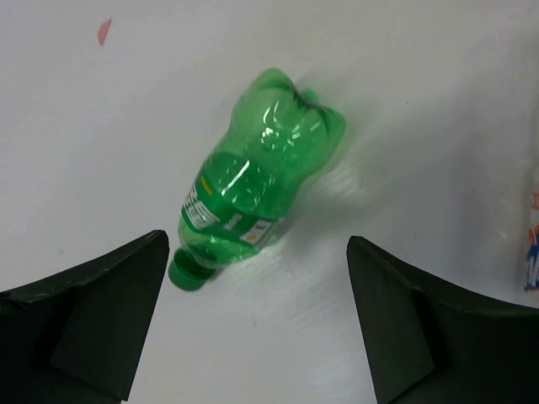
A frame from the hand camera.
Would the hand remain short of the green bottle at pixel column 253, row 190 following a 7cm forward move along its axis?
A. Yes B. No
B
